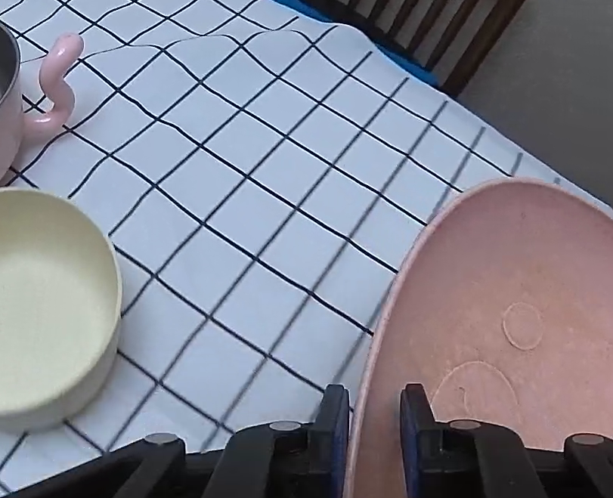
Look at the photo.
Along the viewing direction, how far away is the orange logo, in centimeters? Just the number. orange logo not found
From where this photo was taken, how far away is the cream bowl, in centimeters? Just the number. 27.0
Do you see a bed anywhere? no
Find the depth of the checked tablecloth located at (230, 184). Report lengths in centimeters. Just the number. 35.1
